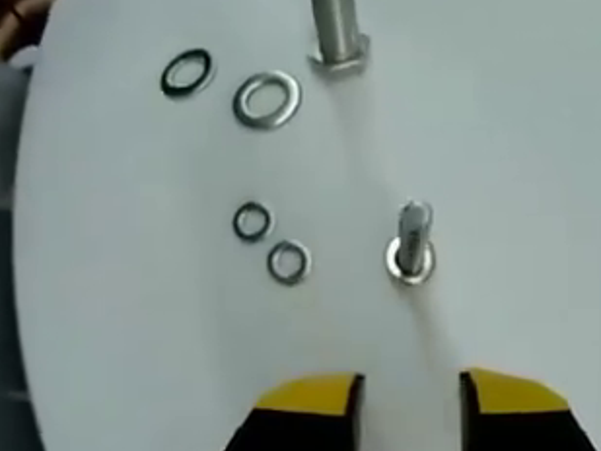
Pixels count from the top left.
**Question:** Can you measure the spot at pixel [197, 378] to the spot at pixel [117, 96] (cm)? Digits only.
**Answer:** 17.3

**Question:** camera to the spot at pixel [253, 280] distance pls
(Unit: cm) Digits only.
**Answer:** 17.7

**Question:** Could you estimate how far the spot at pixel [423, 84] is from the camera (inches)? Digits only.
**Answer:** 7.5

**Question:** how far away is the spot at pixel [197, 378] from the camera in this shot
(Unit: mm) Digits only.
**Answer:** 168

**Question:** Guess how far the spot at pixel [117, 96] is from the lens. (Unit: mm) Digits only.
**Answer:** 235

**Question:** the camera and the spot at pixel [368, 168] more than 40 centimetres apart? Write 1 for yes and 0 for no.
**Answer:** 0

